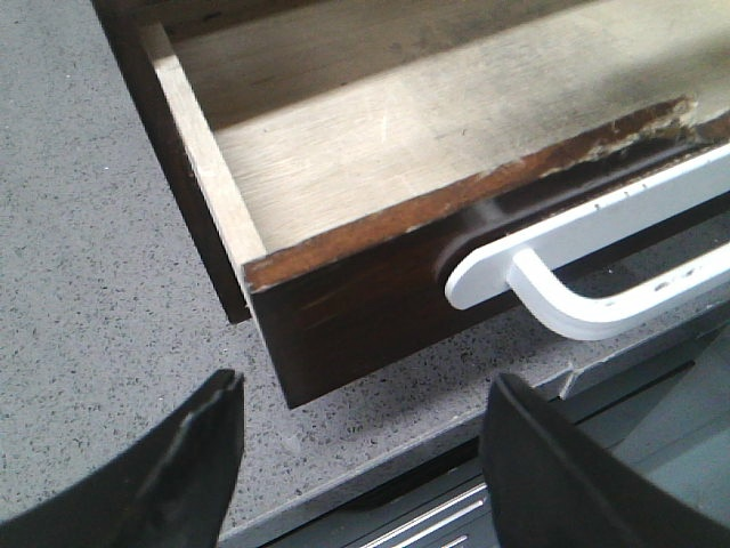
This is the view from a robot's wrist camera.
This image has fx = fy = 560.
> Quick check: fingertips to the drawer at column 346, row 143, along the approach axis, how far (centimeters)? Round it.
18
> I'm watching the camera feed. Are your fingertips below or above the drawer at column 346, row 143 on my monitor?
below
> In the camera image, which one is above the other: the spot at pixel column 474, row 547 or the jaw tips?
the jaw tips
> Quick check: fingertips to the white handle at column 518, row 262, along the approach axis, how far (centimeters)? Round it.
5
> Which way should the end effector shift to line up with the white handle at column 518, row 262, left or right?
right
